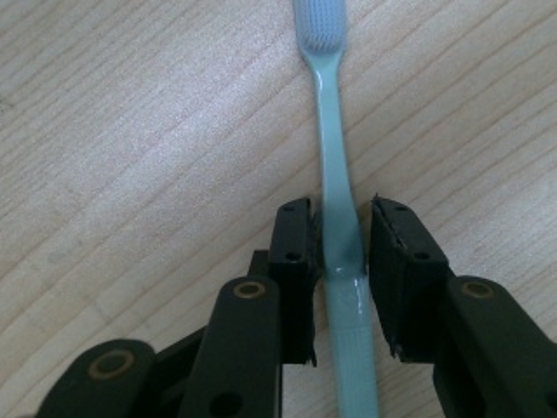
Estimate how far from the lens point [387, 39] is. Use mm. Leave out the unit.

99

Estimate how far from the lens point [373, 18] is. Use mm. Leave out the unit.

98

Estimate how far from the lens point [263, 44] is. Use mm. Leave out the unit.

101

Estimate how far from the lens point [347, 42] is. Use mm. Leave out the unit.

99

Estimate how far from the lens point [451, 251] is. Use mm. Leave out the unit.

111

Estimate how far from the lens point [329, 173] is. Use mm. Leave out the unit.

99

